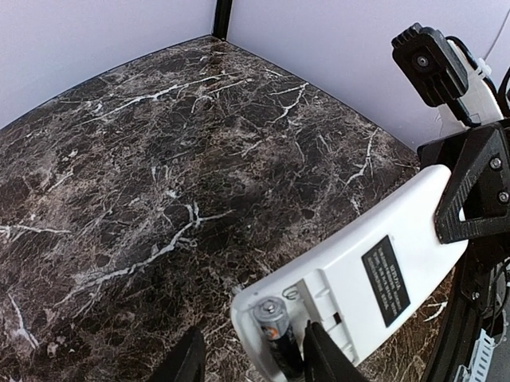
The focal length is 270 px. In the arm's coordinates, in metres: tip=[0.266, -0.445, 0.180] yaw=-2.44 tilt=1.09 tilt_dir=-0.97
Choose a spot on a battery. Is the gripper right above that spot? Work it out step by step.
Battery: pixel (269, 312)
Where the gripper would land: (254, 337)
Gap right in the picture ≈ 0.001 m
Gap up in the picture ≈ 0.006 m
Picture right, in the arm's axes = (cos(yaw), sin(yaw)) = (cos(-2.44), sin(-2.44)) = (-0.764, -0.645)
Picture up, in the arm's axes = (-sin(yaw), cos(yaw)) = (0.645, -0.764)
Move = gap right × picture right + gap up × picture up = 0.001 × (-0.764, -0.645) + 0.006 × (0.645, -0.764) = (0.003, -0.005) m
Target = tip + move = (0.266, -0.445) + (0.003, -0.005) = (0.269, -0.450) m
Length of the move = √(0.003² + (-0.005)²) = 0.006 m
Lined up (within 0.02 m)? 0.006 < 0.02, so yes
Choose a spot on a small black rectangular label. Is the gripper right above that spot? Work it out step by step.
Small black rectangular label: pixel (379, 260)
Where the gripper would land: (254, 337)
Gap right in the picture ≈ 0.046 m
Gap up in the picture ≈ 0.024 m
Picture right, in the arm's axes = (cos(yaw), sin(yaw)) = (cos(-2.44), sin(-2.44)) = (-0.764, -0.645)
Picture up, in the arm's axes = (-sin(yaw), cos(yaw)) = (0.645, -0.764)
Move = gap right × picture right + gap up × picture up = 0.046 × (-0.764, -0.645) + 0.024 × (0.645, -0.764) = (-0.020, -0.048) m
Target = tip + move = (0.266, -0.445) + (-0.020, -0.048) = (0.246, -0.493) m
Length of the move = √((-0.020)² + (-0.048)²) = 0.052 m
Lined up (within 0.02 m)? 0.052 ≥ 0.02, so no
